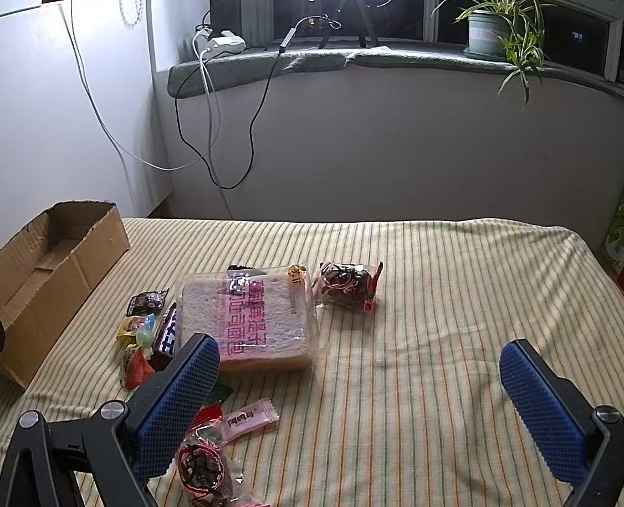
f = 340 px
- Report the depth value at the point at [559, 435]. A rough figure will do.
- 2 inches
- Range to the point at [468, 434]? A rough figure will do.
- 8 inches
- Which is closer: the point at [385, 383], the point at [71, 142]?
- the point at [385, 383]
- Camera-wise, the point at [297, 423] or the point at [239, 140], which is closer?
- the point at [297, 423]
- Need depth of the point at [192, 392] from the camera. A rough figure will do.
- 3 inches
